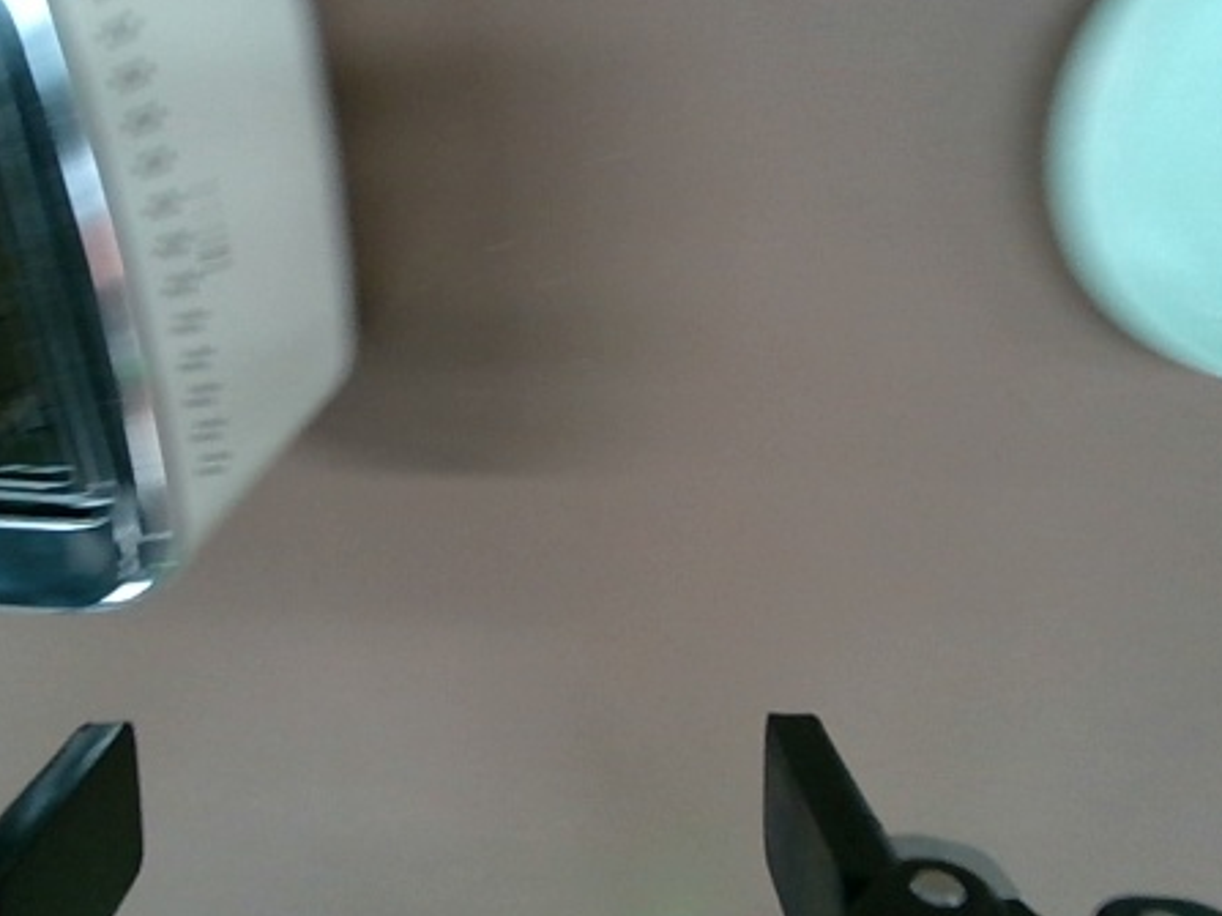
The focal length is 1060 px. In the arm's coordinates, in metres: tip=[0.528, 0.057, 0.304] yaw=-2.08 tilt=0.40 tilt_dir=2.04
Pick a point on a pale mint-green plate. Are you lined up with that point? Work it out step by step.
Pale mint-green plate: at (1217, 151)
Spot straight below the gripper: (671, 193)
Gap right in the picture ≈ 0.200 m
Gap up in the picture ≈ 0.028 m
Picture right, in the arm's axes = (cos(yaw), sin(yaw)) = (cos(-2.08), sin(-2.08)) = (-0.487, -0.873)
Picture up, in the arm's axes = (-sin(yaw), cos(yaw)) = (0.873, -0.487)
Move = gap right * picture right + gap up * picture up = 0.200 * (-0.487, -0.873) + 0.028 * (0.873, -0.487) = (-0.073, -0.188) m
New position = tip + move = (0.528, 0.057) + (-0.073, -0.188) = (0.455, -0.131) m
Length of the move = sqrt((-0.073)^2 + (-0.188)^2) = 0.202 m
Lined up (within 0.02 m)? 0.202 >= 0.02, so no
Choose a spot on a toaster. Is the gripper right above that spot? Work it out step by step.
Toaster: at (53, 50)
Spot straight below the gripper: (671, 193)
Gap right in the picture ≈ -0.152 m
Gap up in the picture ≈ 0.083 m
Picture right, in the arm's axes = (cos(yaw), sin(yaw)) = (cos(-2.08), sin(-2.08)) = (-0.487, -0.873)
Picture up, in the arm's axes = (-sin(yaw), cos(yaw)) = (0.873, -0.487)
Move = gap right * picture right + gap up * picture up = -0.152 * (-0.487, -0.873) + 0.083 * (0.873, -0.487) = (0.146, 0.092) m
New position = tip + move = (0.528, 0.057) + (0.146, 0.092) = (0.674, 0.149) m
Length of the move = sqrt(0.146^2 + 0.092^2) = 0.173 m
Lined up (within 0.02 m)? 0.173 >= 0.02, so no
